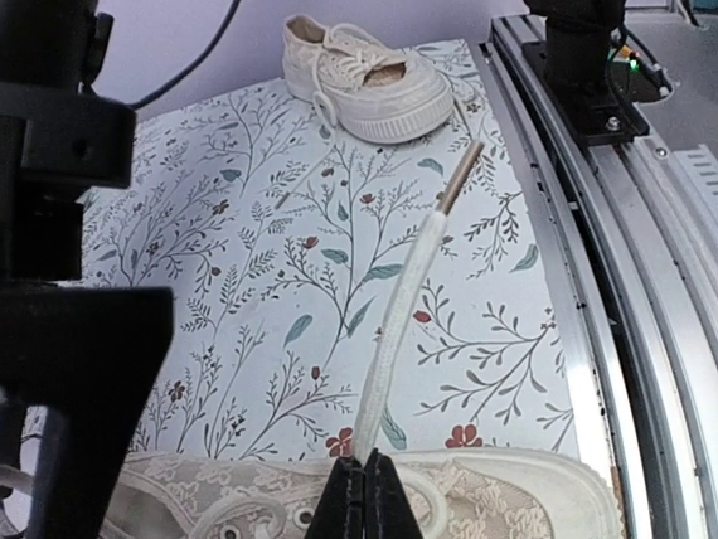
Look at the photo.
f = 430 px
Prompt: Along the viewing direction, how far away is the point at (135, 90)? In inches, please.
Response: 23.9 inches

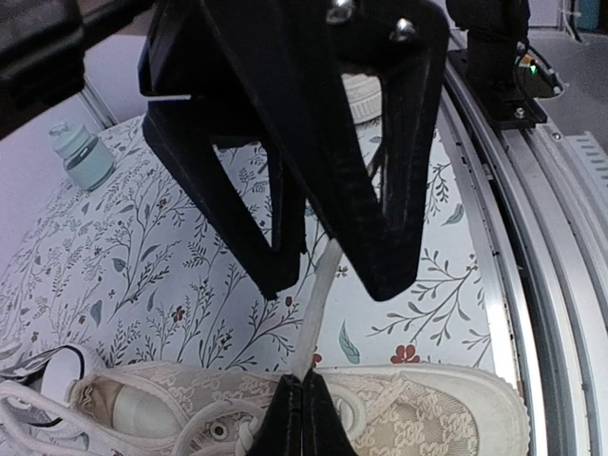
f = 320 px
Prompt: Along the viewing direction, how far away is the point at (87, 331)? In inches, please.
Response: 10.7 inches

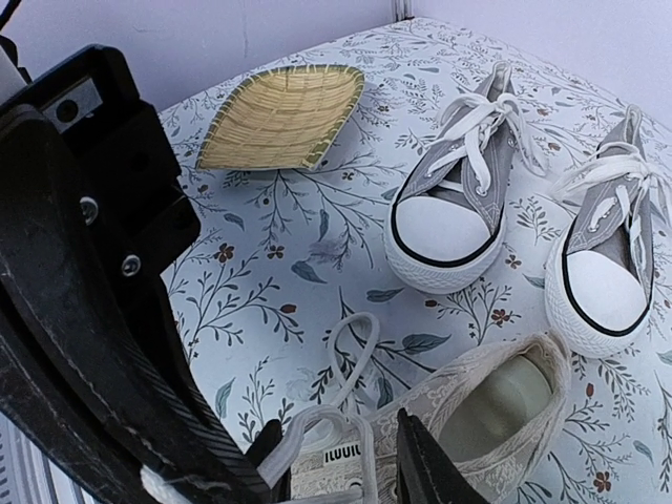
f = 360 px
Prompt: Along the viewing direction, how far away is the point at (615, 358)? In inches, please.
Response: 7.5 inches

